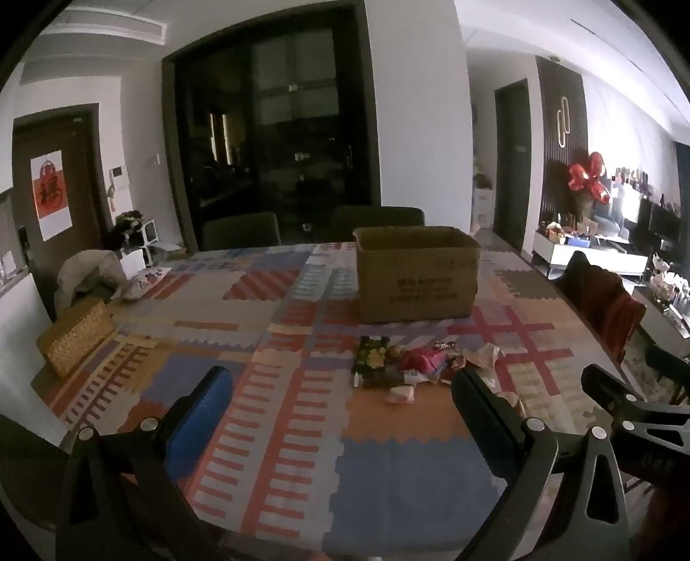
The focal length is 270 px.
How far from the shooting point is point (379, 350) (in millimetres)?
436

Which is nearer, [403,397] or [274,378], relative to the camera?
[403,397]

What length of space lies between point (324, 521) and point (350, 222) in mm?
956

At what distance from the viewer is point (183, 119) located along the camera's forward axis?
1.472 m

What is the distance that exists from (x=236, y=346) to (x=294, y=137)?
1.554 metres

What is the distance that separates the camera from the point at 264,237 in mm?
1068

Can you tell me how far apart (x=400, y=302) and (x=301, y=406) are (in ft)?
0.848

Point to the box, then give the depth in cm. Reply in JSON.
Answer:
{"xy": [418, 276], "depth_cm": 45.9}

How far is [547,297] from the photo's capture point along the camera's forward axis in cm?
54.1

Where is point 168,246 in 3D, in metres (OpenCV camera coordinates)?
(-1.436, -0.390, 1.834)

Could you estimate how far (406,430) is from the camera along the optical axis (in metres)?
0.309

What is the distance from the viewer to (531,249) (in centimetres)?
234.0

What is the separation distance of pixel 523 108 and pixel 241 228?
10.656ft

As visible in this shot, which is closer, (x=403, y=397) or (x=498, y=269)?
(x=403, y=397)

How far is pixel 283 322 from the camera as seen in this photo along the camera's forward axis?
544 mm

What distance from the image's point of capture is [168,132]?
1.427 meters

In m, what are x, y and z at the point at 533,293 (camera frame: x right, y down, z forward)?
(0.500, -0.001, 0.562)

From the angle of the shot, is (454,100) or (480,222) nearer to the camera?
(454,100)
